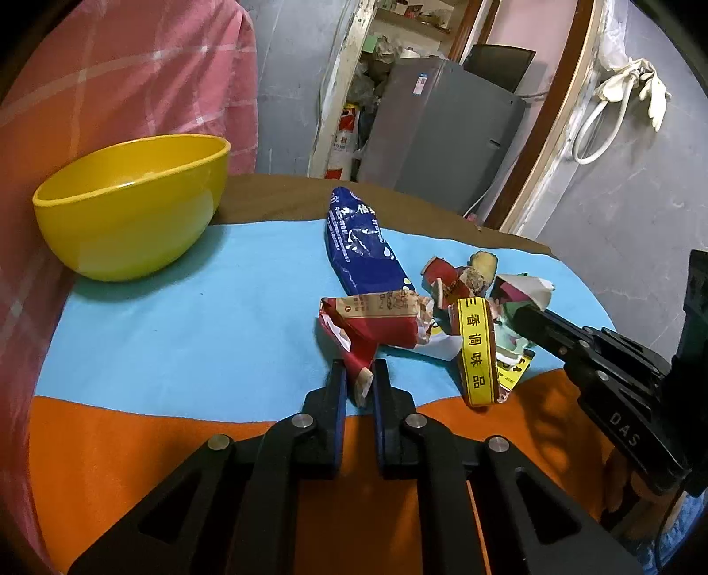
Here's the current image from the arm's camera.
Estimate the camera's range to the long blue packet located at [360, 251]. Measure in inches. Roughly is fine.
approx. 7 inches
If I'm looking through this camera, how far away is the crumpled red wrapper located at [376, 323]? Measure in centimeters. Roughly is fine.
approx. 10 centimeters
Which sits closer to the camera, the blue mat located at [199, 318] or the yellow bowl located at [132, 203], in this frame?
the yellow bowl
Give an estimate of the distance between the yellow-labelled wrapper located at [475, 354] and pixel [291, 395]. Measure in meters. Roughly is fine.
approx. 0.09 meters
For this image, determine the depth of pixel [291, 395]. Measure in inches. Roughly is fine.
approx. 4 inches
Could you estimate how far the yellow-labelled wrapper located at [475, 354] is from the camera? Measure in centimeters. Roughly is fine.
approx. 13 centimeters
